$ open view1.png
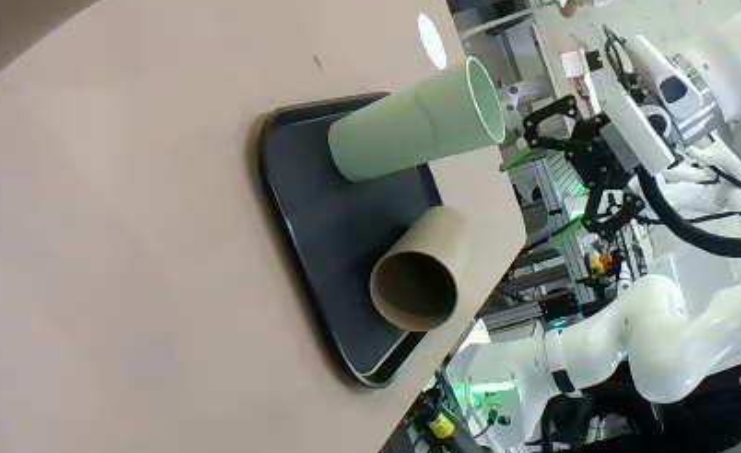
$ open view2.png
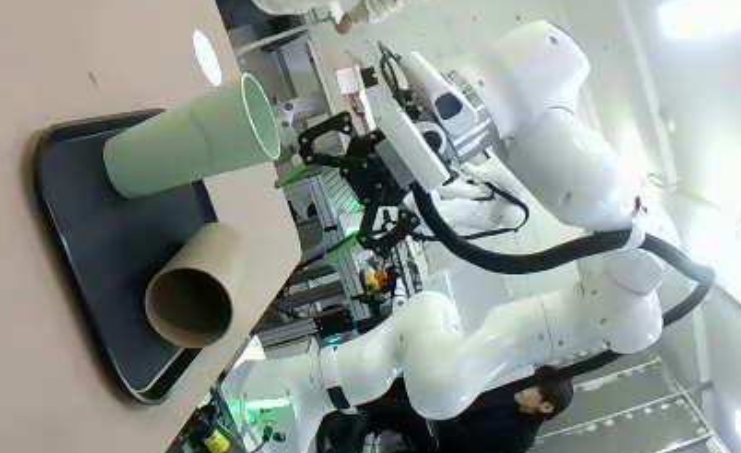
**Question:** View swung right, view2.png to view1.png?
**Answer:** no

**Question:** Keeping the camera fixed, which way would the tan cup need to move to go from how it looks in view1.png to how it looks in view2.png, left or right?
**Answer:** left

